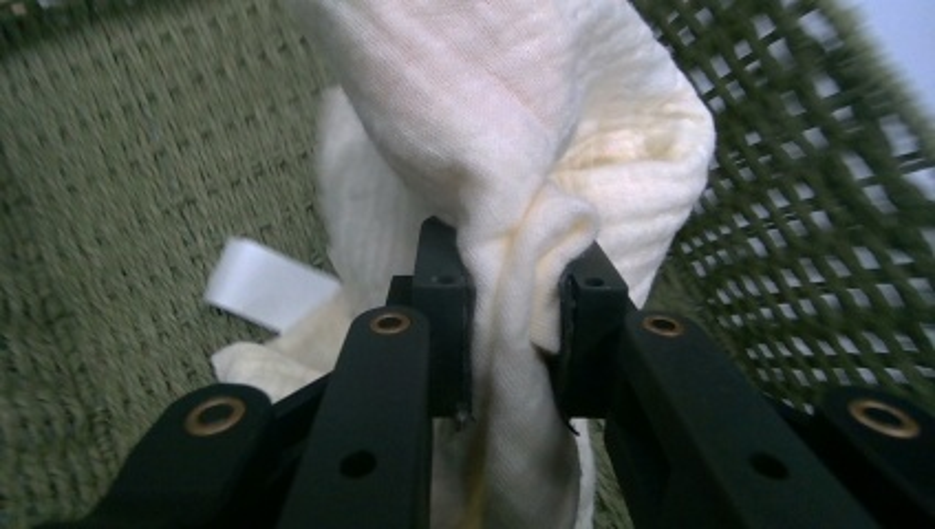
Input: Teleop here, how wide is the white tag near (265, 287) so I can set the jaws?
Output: The white tag near (265, 287): about 3.1 cm.
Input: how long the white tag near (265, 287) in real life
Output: Probably 4.6 cm.
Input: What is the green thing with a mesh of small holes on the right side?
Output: The side of a basket
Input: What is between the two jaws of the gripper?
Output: A bunched-up piece of cloth
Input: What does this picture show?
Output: A black two-jaw gripper is pinching a cream-coloured cloth with a white tag inside a green woven basket.
